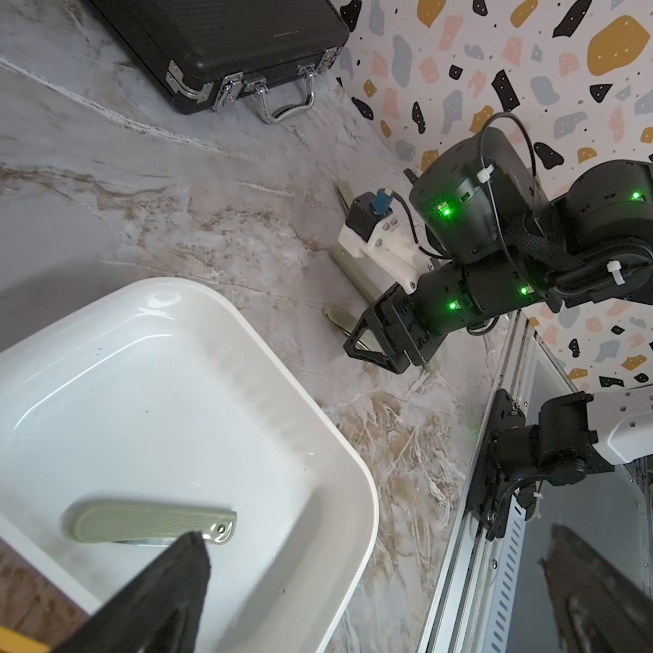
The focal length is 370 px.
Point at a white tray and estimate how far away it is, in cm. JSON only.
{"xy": [145, 402], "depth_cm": 26.7}
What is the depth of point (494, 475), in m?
0.489
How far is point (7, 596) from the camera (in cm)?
20.1
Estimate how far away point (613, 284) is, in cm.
23.0
